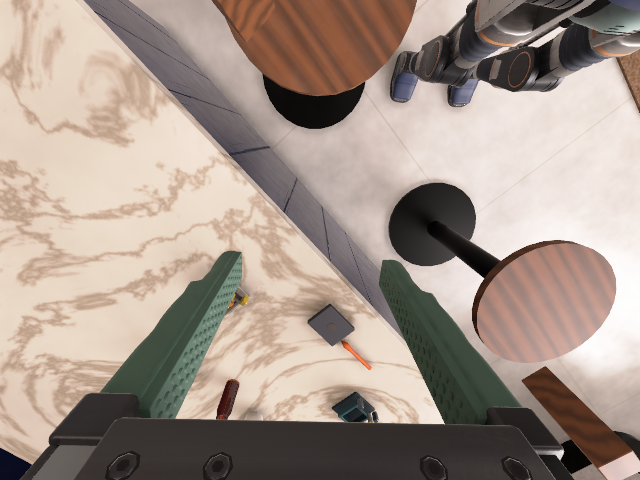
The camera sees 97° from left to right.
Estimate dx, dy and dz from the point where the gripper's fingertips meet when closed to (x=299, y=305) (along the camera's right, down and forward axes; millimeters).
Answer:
(-32, 101, 346)

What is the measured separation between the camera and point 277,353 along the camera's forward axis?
1.794ft

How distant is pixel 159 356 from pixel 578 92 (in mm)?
1821

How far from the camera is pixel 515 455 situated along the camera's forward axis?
0.174 feet

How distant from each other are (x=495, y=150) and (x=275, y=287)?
4.377 feet

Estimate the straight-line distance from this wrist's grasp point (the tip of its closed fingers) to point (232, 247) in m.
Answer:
0.336

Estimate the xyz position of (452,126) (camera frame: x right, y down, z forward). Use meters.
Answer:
(0.605, -0.518, 1.300)

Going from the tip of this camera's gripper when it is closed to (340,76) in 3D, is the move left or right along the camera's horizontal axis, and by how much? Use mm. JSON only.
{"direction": "right", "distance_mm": 44}

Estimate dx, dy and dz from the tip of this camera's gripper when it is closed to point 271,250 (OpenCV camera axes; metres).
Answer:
(-0.077, 0.001, 0.309)

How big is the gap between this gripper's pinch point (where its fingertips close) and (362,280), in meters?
0.796

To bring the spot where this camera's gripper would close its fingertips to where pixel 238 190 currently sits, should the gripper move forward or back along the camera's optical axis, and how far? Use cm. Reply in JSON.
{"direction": "forward", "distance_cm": 27.5}

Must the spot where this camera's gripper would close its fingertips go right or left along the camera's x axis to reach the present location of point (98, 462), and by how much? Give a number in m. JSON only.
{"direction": "left", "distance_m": 0.032}

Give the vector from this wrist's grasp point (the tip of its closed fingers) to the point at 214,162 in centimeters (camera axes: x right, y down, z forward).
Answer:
(-15.4, -13.3, 26.0)

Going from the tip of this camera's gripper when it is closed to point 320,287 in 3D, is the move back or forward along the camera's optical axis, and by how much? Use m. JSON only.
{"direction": "forward", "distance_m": 0.335}

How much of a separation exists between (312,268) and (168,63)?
0.726 m

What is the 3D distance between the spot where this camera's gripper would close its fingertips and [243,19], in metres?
0.352

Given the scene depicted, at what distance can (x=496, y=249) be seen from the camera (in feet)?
4.954

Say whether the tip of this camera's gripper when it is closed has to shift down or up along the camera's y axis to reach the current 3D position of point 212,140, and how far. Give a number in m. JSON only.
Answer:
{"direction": "up", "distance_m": 0.168}

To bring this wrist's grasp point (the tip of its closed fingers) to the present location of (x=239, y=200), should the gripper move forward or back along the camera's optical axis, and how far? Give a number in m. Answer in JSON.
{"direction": "forward", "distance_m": 0.280}

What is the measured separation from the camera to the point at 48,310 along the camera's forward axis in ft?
1.647
